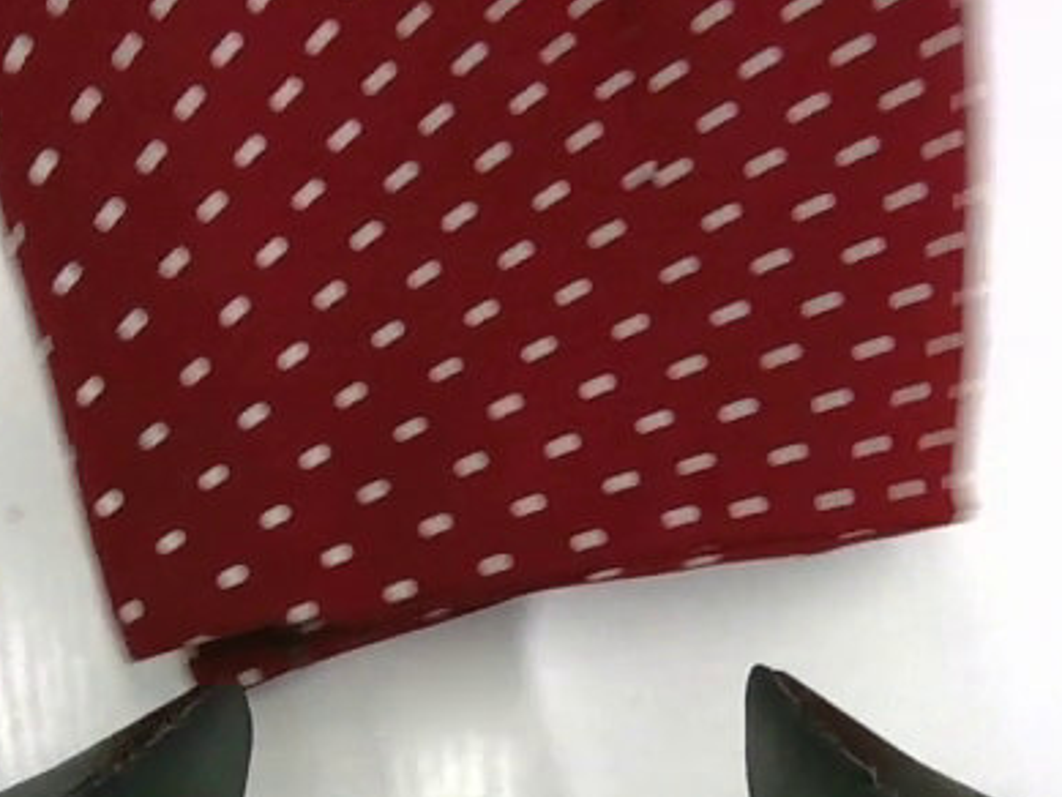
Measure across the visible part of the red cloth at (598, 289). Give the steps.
Real span ~ 17.4 cm
Edge pixels: (28, 289), (962, 289)
Apparent span = 962 - 28 = 934 px
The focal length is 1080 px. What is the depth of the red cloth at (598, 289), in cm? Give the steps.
Depth = focal length * real span / apparent span = 1080 * 17.4 / 934 = 20.1 cm
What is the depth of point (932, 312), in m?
0.210
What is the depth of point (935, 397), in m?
0.211
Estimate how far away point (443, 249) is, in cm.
19.8
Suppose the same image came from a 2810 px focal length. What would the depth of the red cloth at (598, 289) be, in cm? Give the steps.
Depth = focal length * real span / apparent span = 2810 * 17.4 / 934 = 52.3 cm
